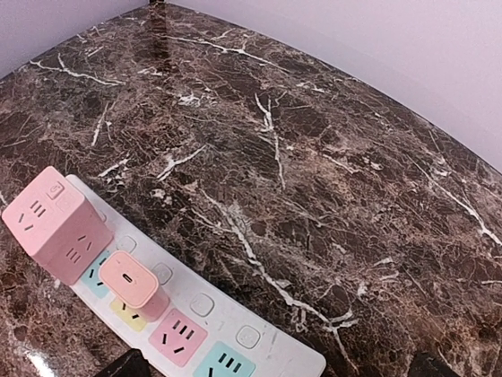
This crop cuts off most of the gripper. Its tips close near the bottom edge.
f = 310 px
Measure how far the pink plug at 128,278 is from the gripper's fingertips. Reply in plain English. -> From the end effector fingertips to the pink plug at 128,278 it is 5.2 inches.
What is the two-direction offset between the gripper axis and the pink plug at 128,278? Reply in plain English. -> In the end effector's frame, pointing the fingers straight at the pink plug at 128,278 calls for a shift of 3.8 inches left and 1.1 inches down.
